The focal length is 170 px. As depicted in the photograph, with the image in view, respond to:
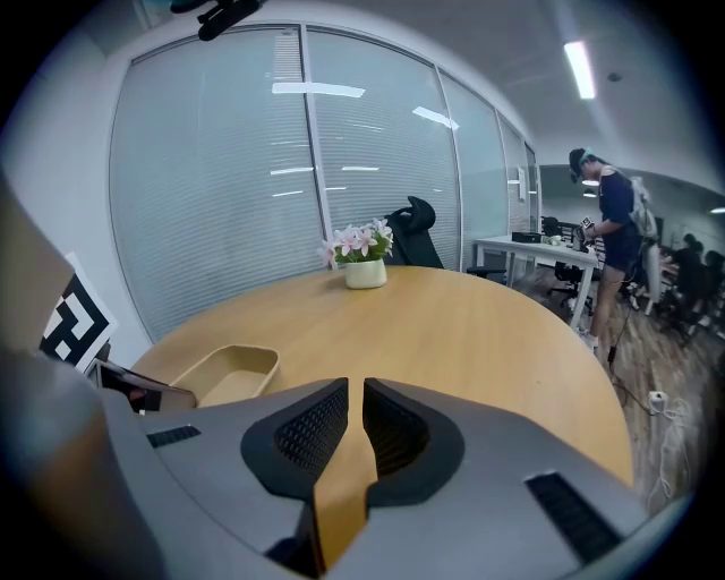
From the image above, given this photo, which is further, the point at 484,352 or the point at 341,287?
the point at 341,287

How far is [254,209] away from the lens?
66.3cm

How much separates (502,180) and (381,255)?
2201mm

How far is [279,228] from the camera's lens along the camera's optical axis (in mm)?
739

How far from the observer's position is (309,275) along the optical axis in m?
0.779

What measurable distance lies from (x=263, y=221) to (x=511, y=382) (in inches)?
37.02

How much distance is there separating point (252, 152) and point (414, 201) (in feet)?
2.607

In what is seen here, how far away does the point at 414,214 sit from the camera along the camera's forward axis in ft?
2.480

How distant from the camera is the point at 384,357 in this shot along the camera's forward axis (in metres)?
0.232

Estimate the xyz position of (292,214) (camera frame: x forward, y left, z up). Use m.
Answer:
(0.746, 0.324, 0.375)

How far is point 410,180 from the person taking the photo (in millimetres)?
952

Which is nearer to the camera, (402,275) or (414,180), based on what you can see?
(402,275)

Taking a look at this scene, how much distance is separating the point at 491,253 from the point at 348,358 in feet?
6.614

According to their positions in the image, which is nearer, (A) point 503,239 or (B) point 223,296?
(B) point 223,296

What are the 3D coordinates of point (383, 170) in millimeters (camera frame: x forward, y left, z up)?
(858, -130, 706)

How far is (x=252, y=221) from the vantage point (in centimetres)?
67.6

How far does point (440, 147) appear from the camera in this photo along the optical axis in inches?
38.27
